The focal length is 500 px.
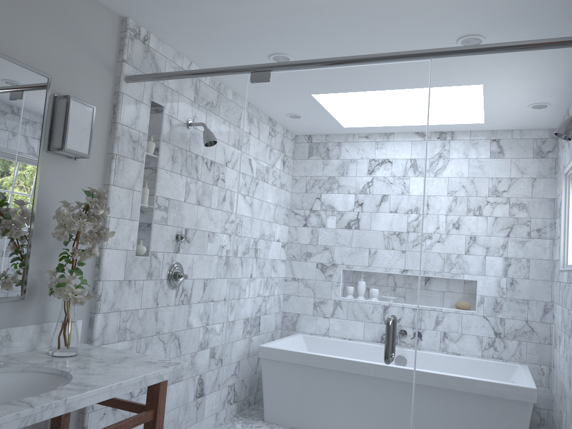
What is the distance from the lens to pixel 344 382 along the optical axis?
484 cm

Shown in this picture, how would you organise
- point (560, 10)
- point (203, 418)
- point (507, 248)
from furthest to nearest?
point (507, 248) > point (203, 418) > point (560, 10)

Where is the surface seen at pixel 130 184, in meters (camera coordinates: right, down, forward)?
(-1.82, -0.35, 5.80)

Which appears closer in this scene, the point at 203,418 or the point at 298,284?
the point at 203,418

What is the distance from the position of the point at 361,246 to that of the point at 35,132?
4729mm

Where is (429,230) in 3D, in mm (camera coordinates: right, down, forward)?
(1805, 208, 6241)

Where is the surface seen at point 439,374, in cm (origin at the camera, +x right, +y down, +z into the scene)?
(147, 152, 472)

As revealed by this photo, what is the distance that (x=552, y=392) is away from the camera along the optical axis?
520 cm

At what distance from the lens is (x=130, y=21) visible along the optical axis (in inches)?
103

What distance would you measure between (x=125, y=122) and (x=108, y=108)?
3890 millimetres

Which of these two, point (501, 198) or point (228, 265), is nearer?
point (228, 265)

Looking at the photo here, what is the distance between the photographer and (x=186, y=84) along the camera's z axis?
6.66 metres

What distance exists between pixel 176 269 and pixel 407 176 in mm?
3324

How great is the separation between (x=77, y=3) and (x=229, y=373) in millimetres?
3967

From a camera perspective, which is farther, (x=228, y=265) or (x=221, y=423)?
(x=228, y=265)

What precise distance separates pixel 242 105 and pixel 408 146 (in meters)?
2.39

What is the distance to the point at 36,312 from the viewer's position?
2.18 meters

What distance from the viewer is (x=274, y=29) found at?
102 inches

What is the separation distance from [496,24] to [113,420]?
14.5 ft

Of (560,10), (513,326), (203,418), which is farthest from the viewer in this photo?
(513,326)

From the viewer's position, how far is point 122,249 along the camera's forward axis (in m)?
5.36

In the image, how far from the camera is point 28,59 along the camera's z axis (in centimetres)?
209

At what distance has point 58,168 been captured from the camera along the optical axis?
226 cm
